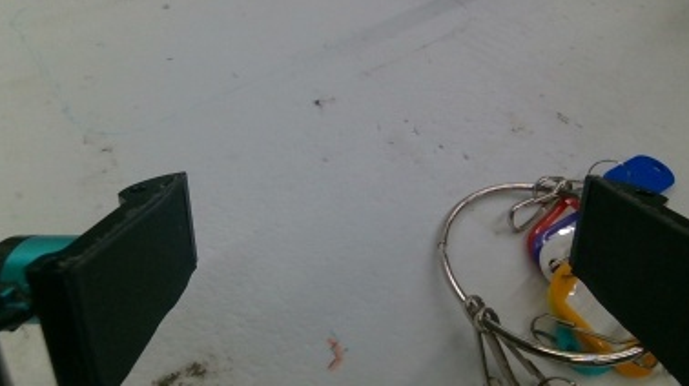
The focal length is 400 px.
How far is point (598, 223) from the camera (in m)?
0.09
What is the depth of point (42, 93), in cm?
22.6
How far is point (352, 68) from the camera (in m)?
0.26
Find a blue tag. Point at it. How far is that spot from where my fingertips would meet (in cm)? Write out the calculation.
Where the fingertips would meet: pixel (376, 193), depth ~ 11.4 cm
Blue tag: pixel (638, 173), depth ~ 20.0 cm
Forward = object depth - fingertip depth = 20.0 - 11.4 = 8.6 cm
Right of the fingertips ~ 14.1 cm
Down from the fingertips ~ -0.4 cm
Distance = sqrt(forward**2 + right**2 + down**2) = sqrt(8.6**2 + 14.1**2 + (-0.4)**2) = 16.5 cm
